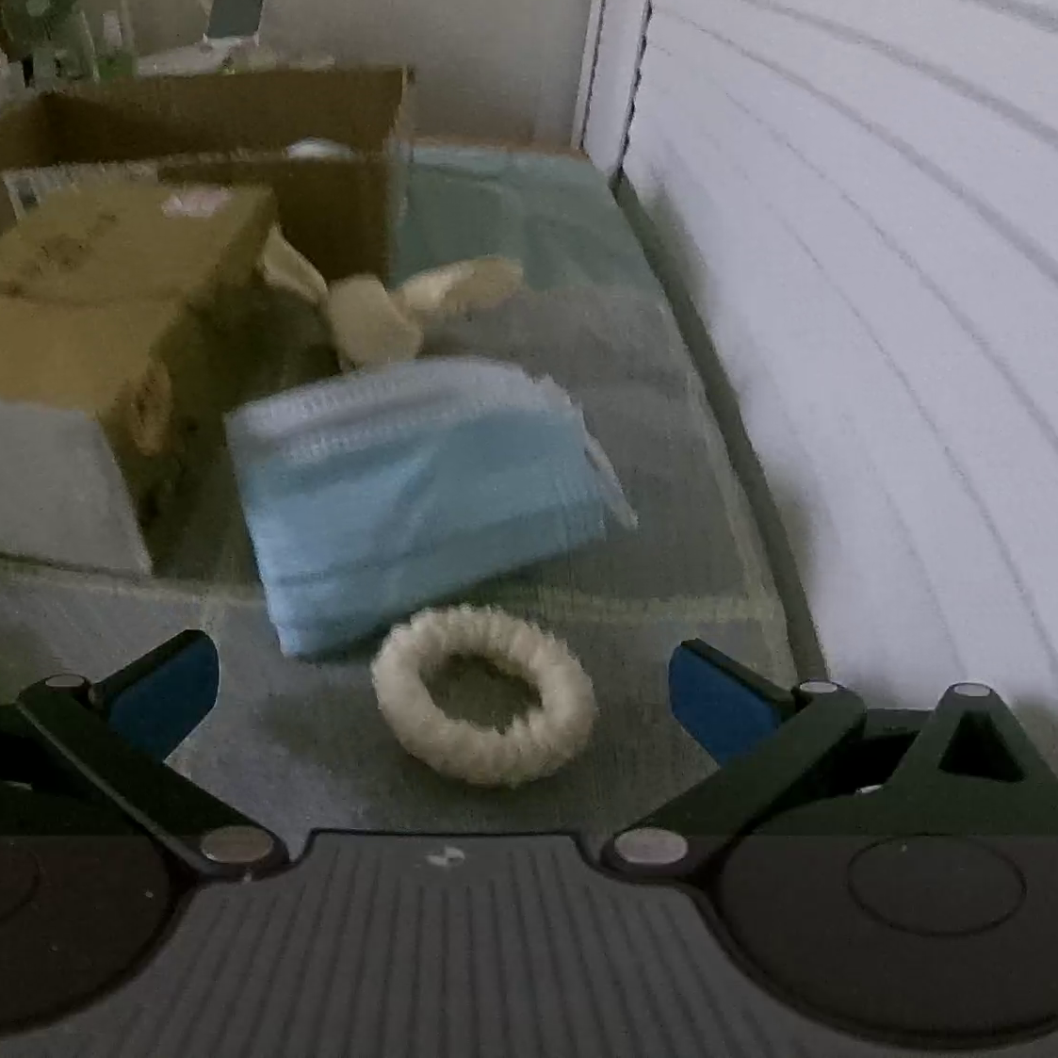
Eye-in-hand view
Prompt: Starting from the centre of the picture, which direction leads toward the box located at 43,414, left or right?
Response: left

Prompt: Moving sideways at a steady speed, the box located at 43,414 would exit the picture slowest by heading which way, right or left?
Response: right

